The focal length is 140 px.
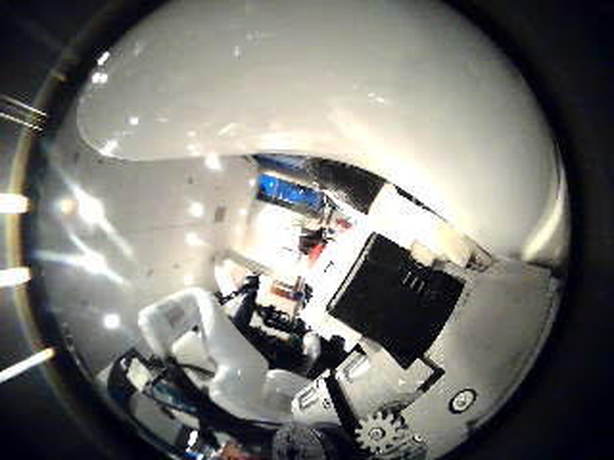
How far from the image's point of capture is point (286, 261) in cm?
635.0

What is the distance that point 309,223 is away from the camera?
6.607 metres

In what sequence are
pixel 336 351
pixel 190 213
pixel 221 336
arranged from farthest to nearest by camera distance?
pixel 190 213
pixel 336 351
pixel 221 336

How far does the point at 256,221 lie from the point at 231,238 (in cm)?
139.9

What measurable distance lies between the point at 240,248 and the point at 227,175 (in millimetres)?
3371

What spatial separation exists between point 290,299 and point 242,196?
5084mm

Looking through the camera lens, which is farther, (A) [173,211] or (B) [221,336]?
(A) [173,211]

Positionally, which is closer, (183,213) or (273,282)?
(183,213)

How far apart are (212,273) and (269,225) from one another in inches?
124.70

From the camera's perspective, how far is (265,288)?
625.3cm

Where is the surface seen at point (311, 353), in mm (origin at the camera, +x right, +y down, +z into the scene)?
(24, 524, 479)

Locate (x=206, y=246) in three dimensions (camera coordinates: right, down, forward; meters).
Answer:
(-3.371, 0.651, 4.296)

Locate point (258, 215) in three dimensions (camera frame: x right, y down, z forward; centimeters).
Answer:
(-222.0, -53.0, 653.2)

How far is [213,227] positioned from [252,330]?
471.2 cm

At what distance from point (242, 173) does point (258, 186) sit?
1382 millimetres

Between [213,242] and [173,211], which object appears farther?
[213,242]

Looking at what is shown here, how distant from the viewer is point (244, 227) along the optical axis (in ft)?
20.981

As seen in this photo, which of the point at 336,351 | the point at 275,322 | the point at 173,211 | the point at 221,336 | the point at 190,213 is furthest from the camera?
the point at 190,213

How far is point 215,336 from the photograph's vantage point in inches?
7.57

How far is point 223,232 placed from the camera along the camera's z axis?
16.582 ft

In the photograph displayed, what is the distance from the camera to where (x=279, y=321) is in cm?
96.4

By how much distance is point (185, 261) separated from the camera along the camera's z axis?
11.417ft

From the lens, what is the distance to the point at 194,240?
12.294ft
